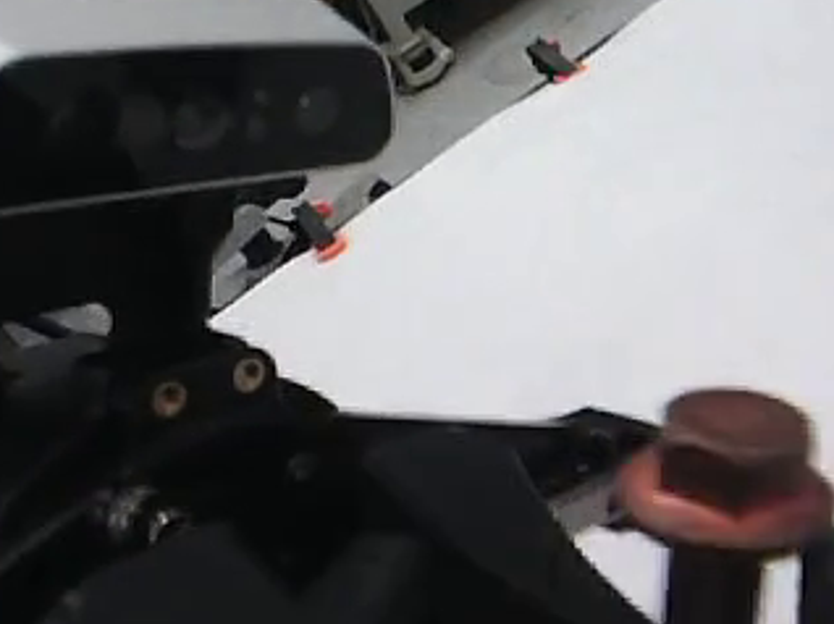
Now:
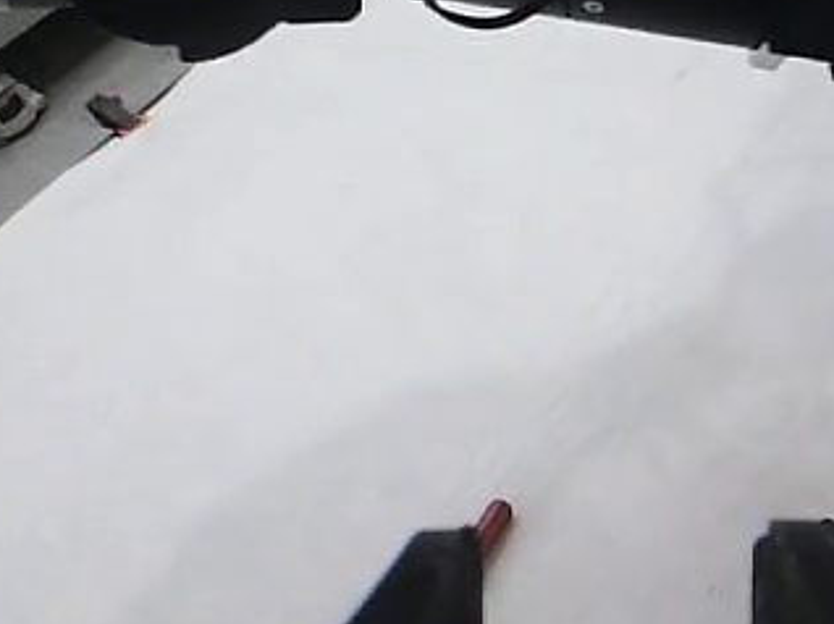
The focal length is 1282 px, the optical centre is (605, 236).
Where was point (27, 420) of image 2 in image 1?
[439, 356]
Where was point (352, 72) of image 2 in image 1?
[801, 34]
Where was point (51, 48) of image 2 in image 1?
[468, 3]
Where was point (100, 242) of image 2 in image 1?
[524, 186]
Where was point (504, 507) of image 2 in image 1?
out of view
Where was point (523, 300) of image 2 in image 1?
out of view
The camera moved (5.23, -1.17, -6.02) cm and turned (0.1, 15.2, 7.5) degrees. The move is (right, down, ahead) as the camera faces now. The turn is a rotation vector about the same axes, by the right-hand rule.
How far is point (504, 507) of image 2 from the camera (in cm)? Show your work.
In image 1: out of view, so can't triangulate
Depth ≈ 47.5 cm
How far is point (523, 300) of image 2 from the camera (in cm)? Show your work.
In image 1: out of view, so can't triangulate
Depth ≈ 55.7 cm
